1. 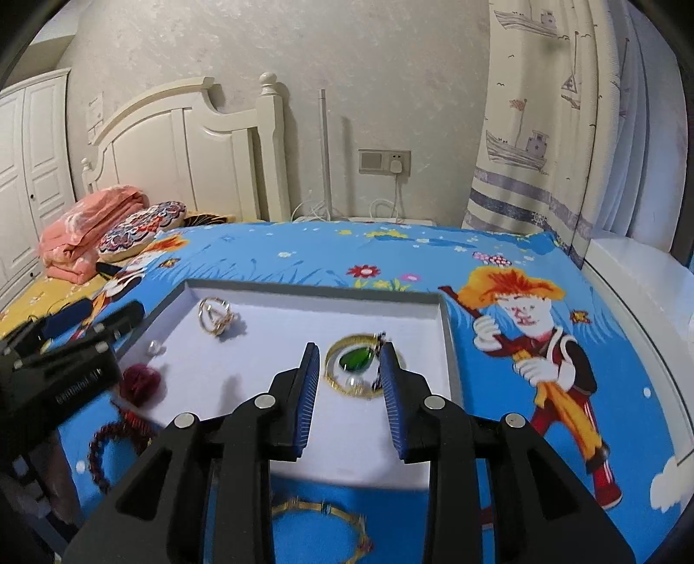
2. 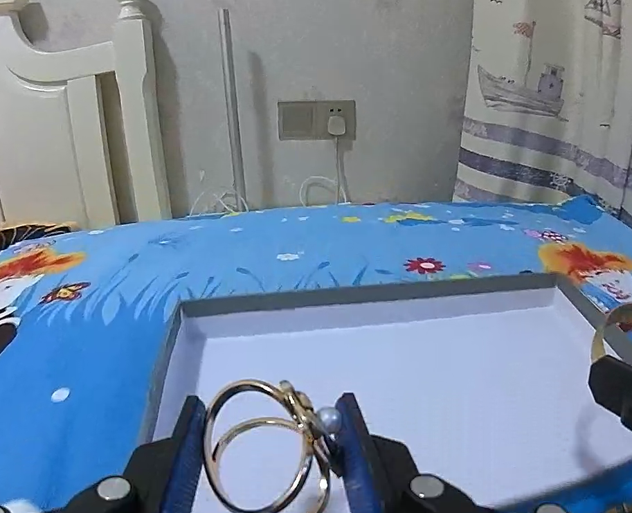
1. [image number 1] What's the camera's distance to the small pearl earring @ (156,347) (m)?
0.223 m
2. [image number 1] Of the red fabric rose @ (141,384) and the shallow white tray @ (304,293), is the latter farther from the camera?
yes
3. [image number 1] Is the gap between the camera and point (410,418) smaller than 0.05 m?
no
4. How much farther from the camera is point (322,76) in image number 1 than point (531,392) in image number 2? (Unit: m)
0.463 m
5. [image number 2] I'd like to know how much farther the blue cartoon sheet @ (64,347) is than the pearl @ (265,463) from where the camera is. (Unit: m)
0.083 m
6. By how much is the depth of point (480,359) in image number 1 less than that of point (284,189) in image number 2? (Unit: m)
0.784 m
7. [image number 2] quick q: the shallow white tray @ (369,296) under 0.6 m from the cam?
yes
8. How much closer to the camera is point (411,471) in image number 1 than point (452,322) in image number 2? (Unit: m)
0.159 m
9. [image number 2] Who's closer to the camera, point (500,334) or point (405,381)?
point (405,381)
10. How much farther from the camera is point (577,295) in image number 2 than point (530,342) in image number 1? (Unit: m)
0.063 m
